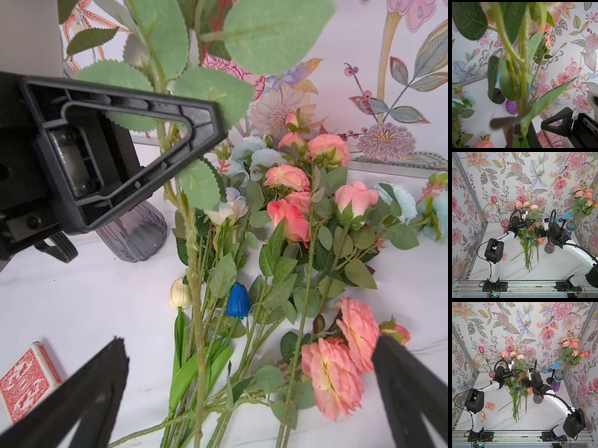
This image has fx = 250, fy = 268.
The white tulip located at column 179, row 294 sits 0.383 m from the camera.
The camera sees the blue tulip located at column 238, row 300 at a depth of 0.347 m.
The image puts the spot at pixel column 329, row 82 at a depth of 0.377 m.
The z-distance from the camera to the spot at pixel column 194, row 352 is 0.348 m.
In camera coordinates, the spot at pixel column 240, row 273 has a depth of 0.397 m.
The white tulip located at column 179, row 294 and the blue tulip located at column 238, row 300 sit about 0.092 m from each other.
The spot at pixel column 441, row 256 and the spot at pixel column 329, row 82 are 0.293 m apart.
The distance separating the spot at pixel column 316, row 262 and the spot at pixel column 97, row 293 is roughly 0.384 m.
